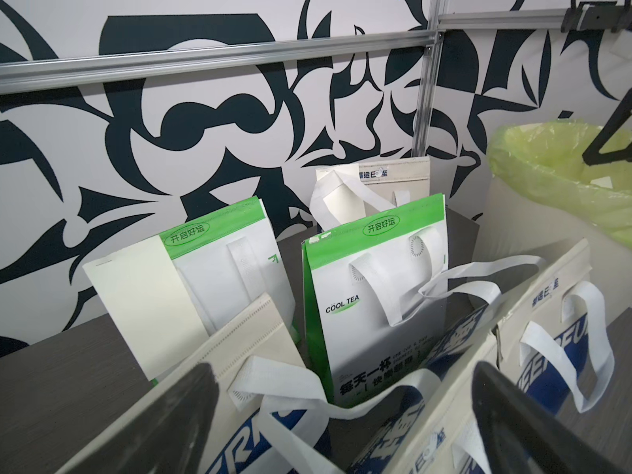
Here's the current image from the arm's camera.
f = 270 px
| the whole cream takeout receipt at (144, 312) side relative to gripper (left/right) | left |
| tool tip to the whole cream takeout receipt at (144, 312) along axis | 15.5 centimeters |
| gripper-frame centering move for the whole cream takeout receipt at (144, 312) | left by 21.0 centimeters, down by 11.8 centimeters |
